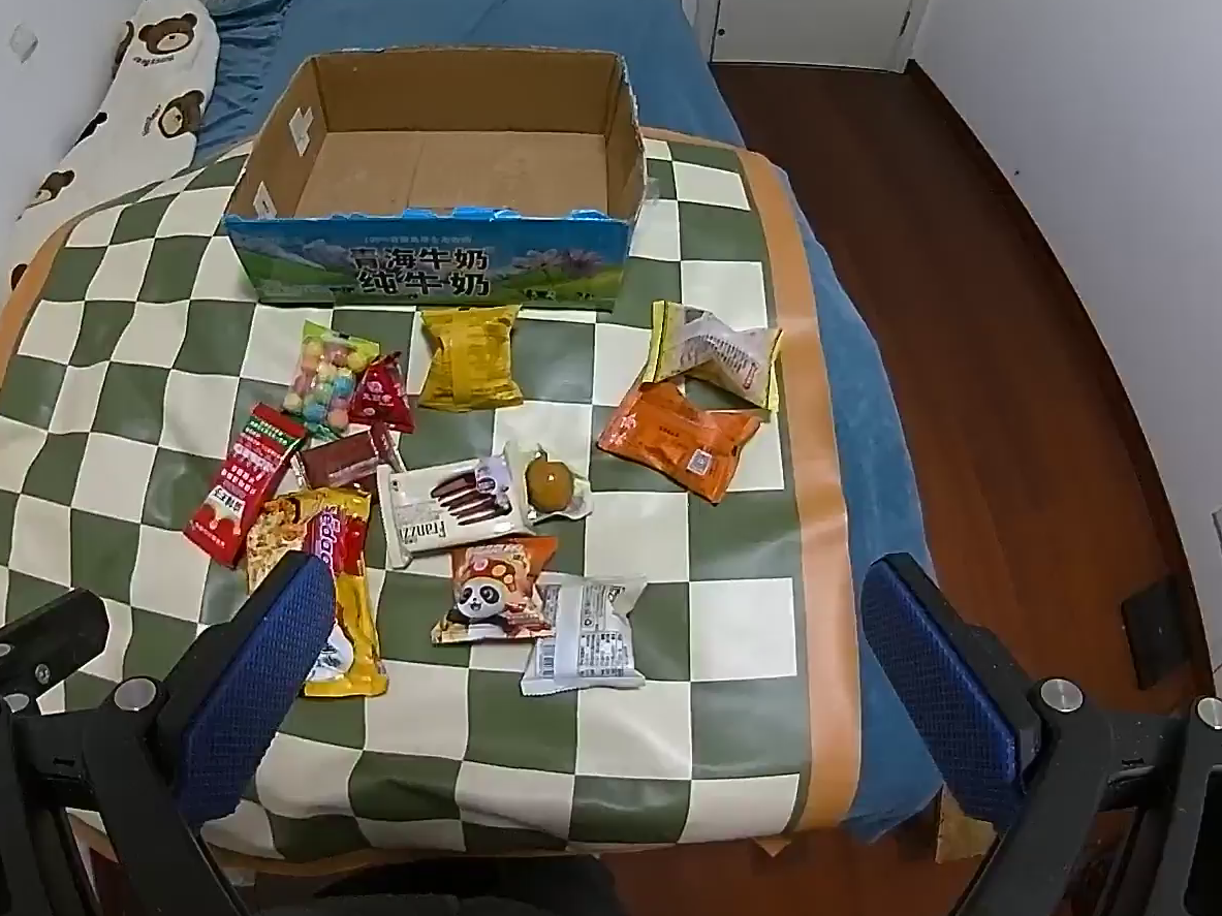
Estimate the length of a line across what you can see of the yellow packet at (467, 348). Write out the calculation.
Real span ≈ 8.2 cm
Opposite edges: (466, 309), (471, 410)
Apparent span = √((471 - 466)² + (410 - 309)²) = 101 px
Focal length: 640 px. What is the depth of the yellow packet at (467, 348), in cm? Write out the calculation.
Depth = focal length × real span / apparent span = 640 × 8.2 / 101 = 52.0 cm
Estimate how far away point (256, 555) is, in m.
0.443
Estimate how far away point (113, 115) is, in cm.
111.5
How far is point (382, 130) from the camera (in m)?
0.656
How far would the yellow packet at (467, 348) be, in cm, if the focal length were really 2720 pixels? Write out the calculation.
Depth = focal length × real span / apparent span = 2720 × 8.2 / 101 = 220.8 cm
